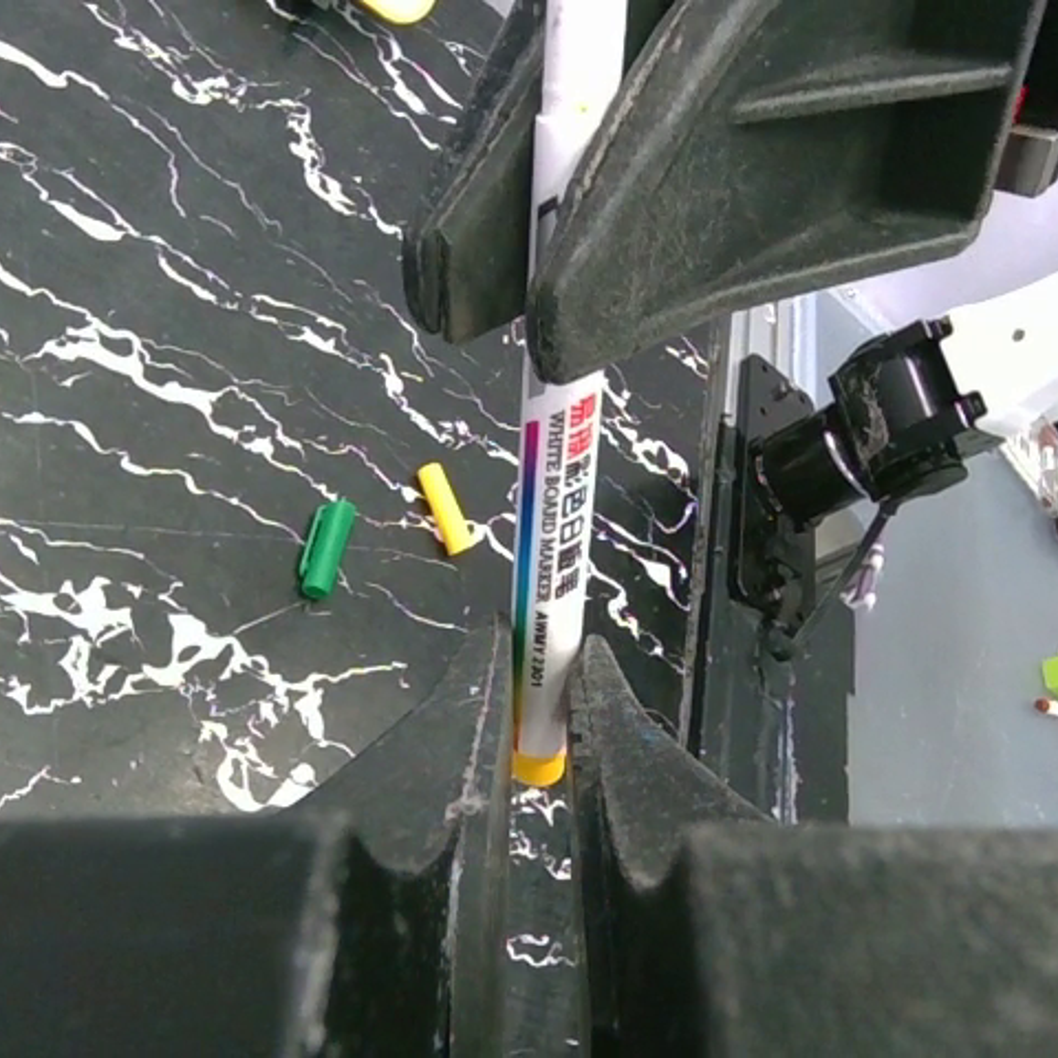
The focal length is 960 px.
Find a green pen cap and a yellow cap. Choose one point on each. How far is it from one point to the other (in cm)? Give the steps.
Green pen cap: pixel (320, 560), depth ≈ 37.2 cm
Yellow cap: pixel (457, 538), depth ≈ 42.2 cm
Gap in the image plane ≈ 4.9 cm
Depth gap = 42.2 − 37.2 = 5.0 cm
Total distance = √(gap in the image plane² + depth gap²) = √(4.9² + 5.0²) = 7.0 cm
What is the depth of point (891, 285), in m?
0.821
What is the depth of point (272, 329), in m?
0.409
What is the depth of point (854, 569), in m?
0.596
